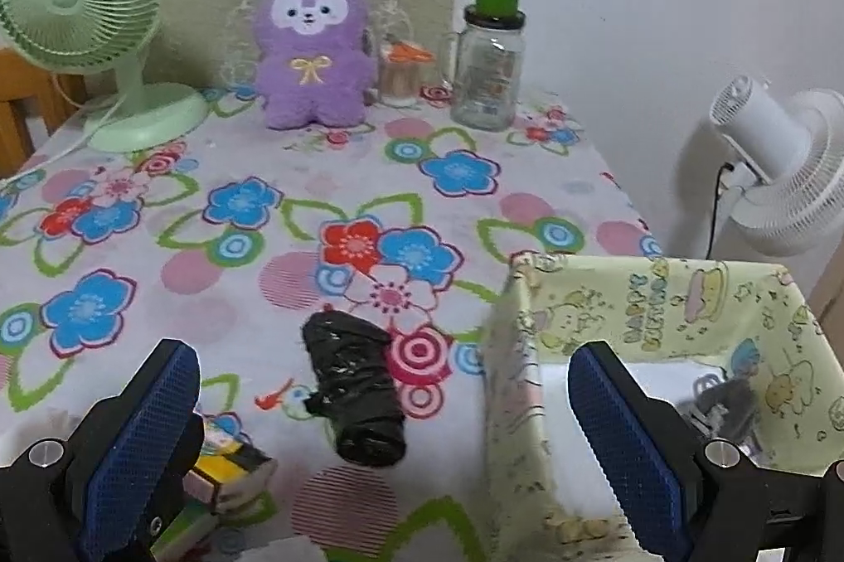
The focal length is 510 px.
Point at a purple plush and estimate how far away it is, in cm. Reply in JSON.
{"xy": [314, 72], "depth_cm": 56.9}
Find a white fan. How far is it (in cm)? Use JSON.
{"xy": [798, 188], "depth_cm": 55.7}
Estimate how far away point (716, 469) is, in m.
0.06
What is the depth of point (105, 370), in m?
0.31
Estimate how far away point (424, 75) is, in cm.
64.5
